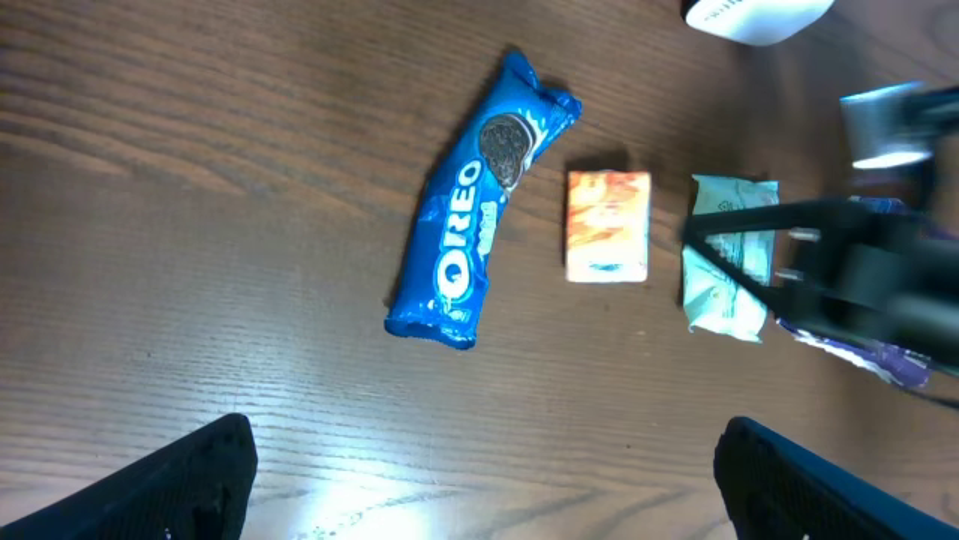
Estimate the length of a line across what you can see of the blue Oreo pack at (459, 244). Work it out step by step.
Actual size: about 18.6 cm
Endpoints: (417, 337), (537, 77)
Size in pixels = sqrt((537 - 417)^2 + (337 - 77)^2) = 286 px
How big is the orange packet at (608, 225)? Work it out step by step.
Actual size: about 7.6 cm
Endpoints: (606, 283), (610, 172)
Size in pixels = sqrt((610 - 606)^2 + (283 - 172)^2) = 111 px
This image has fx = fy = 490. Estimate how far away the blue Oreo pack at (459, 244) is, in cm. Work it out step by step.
Depth = focal length * actual size / size in pixels = 490 * 18.6 / 286 = 31.9 cm
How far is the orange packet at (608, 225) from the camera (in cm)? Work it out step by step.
Depth = focal length * actual size / size in pixels = 490 * 7.6 / 111 = 33.5 cm
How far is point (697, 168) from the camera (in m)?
0.377
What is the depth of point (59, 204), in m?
0.265
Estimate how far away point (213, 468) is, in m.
0.081
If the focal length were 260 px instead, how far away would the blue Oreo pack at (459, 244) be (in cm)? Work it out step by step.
Depth = focal length * actual size / size in pixels = 260 * 18.6 / 286 = 16.9 cm
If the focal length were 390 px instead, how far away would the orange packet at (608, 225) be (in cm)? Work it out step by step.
Depth = focal length * actual size / size in pixels = 390 * 7.6 / 111 = 26.7 cm
